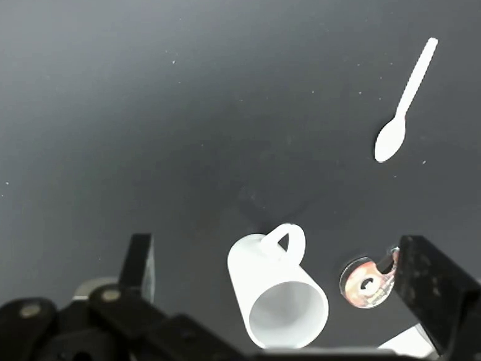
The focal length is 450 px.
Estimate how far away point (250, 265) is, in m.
0.489
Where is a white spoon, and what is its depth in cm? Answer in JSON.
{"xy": [402, 108], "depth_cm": 53.1}
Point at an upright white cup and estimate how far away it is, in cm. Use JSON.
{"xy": [255, 275], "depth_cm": 46.5}
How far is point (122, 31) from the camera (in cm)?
46.7
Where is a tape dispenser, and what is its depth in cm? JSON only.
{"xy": [354, 288], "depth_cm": 58.8}
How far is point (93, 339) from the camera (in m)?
0.112
